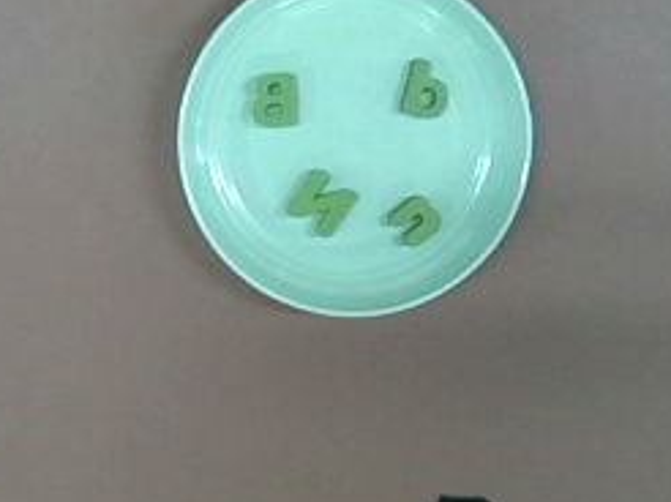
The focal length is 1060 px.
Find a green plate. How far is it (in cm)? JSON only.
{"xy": [358, 75], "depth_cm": 61.6}
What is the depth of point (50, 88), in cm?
61.9
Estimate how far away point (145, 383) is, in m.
0.63
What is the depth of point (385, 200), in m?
0.62
